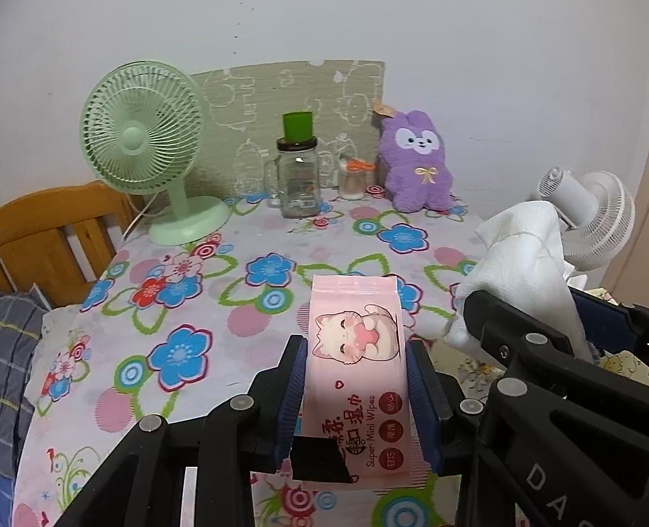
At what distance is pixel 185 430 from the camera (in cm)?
7.0

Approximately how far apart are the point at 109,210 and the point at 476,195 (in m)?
0.912

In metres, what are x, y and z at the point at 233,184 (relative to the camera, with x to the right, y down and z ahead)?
(-0.204, -0.173, 0.656)

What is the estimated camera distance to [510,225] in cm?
11.4

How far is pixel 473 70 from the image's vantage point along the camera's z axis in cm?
54.0

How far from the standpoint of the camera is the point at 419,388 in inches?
3.52

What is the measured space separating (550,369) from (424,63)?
2.203 ft

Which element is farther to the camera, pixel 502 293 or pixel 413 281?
pixel 413 281

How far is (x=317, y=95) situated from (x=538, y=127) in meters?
0.574

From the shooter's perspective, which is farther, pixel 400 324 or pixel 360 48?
pixel 360 48

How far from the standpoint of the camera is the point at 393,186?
567 millimetres

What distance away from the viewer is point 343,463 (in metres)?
0.093

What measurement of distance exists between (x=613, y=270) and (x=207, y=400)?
1421mm

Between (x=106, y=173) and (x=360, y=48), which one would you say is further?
(x=360, y=48)

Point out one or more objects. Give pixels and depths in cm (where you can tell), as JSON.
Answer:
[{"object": "green desk fan", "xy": [145, 148], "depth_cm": 37.2}, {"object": "glass jar", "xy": [299, 179]}, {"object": "floral tablecloth", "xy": [189, 295], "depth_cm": 40.1}, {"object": "purple plush rabbit", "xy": [419, 161], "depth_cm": 53.9}]

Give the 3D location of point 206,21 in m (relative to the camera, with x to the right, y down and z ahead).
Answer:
(-0.246, -0.472, 0.443)

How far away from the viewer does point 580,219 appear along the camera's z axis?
22.43 inches

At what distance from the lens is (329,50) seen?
51.1 centimetres
